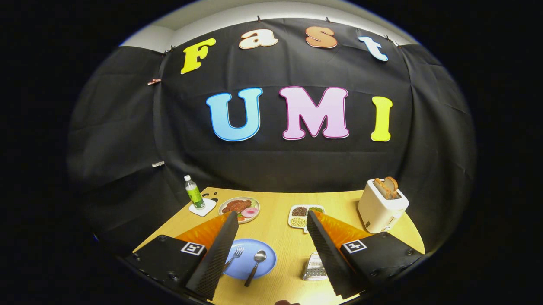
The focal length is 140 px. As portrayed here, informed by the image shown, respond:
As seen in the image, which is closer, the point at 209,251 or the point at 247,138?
the point at 209,251

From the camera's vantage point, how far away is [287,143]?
733 millimetres

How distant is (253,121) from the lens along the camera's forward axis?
731mm

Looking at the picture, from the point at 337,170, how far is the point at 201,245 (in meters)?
0.778

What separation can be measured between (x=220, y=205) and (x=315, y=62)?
102.2 cm

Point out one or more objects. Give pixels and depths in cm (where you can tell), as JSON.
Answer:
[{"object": "fork", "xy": [236, 254], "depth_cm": 33.7}, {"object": "wire cutlery holder", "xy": [314, 267]}, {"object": "blue plate", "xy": [265, 256], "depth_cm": 33.1}, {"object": "toaster", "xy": [381, 206], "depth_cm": 31.6}, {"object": "table", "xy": [278, 204], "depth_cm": 67.1}]

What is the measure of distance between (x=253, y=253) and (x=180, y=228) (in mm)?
370

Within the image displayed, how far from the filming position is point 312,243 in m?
0.377

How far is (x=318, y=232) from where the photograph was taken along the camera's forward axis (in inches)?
3.74

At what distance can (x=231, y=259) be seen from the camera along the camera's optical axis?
31.1cm

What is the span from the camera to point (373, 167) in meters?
0.678

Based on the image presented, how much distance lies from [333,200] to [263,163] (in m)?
0.440

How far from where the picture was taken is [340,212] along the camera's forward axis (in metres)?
0.529

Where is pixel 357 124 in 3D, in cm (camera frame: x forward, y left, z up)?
(63.9, -45.2, 17.6)

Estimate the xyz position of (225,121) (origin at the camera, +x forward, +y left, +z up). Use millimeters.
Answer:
(755, 262, 204)

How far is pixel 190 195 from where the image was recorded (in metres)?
0.596

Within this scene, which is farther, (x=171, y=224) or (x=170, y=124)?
(x=170, y=124)

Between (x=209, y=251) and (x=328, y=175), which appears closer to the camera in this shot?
(x=209, y=251)
